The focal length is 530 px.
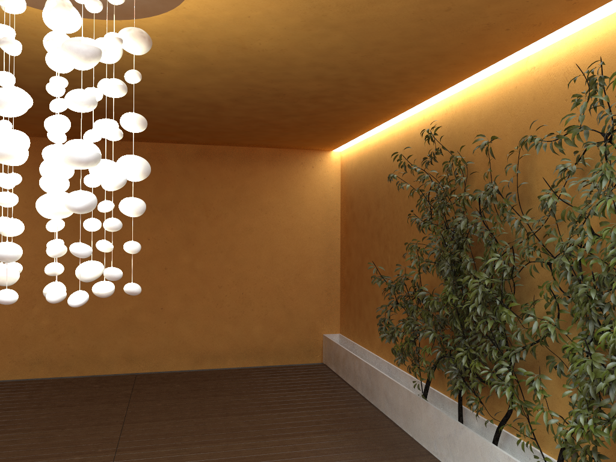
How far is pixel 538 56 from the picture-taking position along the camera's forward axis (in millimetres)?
3493

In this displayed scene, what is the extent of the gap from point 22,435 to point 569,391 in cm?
443

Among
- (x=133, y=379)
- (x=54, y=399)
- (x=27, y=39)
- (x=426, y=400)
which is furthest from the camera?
(x=133, y=379)

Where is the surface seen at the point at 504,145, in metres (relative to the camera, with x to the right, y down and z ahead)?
(1.42, -0.61, 3.85)

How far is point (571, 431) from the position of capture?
2.65m

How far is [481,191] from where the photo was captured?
151 inches

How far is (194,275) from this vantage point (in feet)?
23.3

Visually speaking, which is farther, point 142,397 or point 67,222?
point 67,222

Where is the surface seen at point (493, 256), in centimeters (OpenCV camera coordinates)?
(123, 17, 354)

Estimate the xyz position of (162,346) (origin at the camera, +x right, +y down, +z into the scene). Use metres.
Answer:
(-1.90, 1.52, 6.99)

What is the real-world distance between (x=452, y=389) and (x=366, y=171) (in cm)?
308

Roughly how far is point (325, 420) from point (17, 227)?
11.9 feet

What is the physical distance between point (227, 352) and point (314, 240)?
1.93 meters

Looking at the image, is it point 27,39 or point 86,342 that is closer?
point 27,39

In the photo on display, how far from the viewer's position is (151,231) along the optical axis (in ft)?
22.9

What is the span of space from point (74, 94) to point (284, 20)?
141 centimetres

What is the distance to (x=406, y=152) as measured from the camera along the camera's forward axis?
17.9 ft

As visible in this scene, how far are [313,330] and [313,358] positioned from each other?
39cm

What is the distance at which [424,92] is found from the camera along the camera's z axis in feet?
14.8

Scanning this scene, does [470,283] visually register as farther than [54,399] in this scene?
No

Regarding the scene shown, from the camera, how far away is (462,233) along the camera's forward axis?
404 centimetres

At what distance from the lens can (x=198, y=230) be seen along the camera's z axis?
7121mm

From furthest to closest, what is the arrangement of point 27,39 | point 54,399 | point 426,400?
1. point 54,399
2. point 426,400
3. point 27,39
